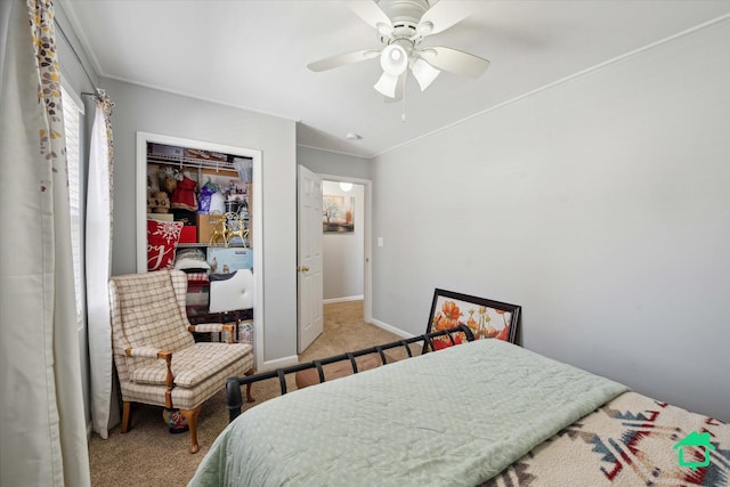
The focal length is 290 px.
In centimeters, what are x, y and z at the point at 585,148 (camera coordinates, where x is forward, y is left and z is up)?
(213, -160, 68)

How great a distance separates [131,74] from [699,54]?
3.67 m

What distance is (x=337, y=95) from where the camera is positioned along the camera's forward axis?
2459 millimetres

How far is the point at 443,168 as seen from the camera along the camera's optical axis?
325 centimetres

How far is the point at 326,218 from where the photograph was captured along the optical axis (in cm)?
566

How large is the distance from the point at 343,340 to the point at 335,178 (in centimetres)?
216

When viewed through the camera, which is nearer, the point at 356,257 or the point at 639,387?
the point at 639,387

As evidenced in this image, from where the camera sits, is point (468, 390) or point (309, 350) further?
point (309, 350)

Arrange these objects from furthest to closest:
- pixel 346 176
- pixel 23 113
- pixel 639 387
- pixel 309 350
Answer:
pixel 346 176, pixel 309 350, pixel 639 387, pixel 23 113

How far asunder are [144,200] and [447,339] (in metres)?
2.97

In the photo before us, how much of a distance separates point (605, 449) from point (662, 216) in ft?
5.22

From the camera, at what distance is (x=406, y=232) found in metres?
3.79

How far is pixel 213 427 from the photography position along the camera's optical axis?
205cm

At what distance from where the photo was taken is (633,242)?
191cm

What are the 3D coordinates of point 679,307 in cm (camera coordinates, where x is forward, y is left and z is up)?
(174, -186, -38)

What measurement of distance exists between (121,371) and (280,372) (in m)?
1.43

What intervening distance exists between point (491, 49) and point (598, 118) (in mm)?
924

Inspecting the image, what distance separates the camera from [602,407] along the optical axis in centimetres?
118

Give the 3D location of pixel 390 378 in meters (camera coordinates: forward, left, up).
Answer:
(1.31, -0.11, -0.60)

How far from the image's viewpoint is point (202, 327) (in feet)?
7.86

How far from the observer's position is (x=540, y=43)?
1802mm

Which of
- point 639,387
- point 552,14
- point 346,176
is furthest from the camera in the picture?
point 346,176

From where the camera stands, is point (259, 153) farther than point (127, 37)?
Yes
